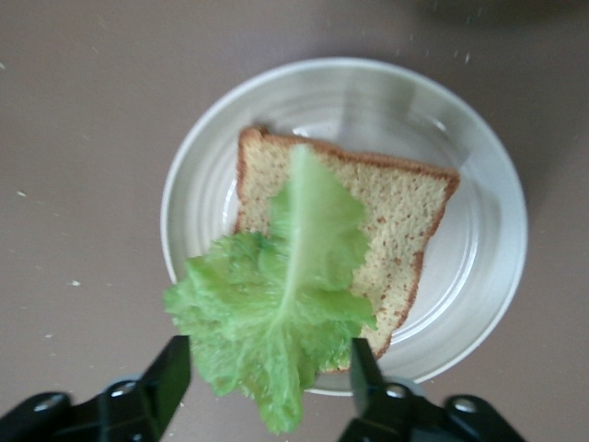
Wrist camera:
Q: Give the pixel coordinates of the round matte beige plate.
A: (479,285)
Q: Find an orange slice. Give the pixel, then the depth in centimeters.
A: not in the image
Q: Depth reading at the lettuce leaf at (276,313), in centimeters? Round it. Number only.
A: 19
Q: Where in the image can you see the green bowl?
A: no green bowl visible
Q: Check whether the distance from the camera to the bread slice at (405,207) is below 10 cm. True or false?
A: false
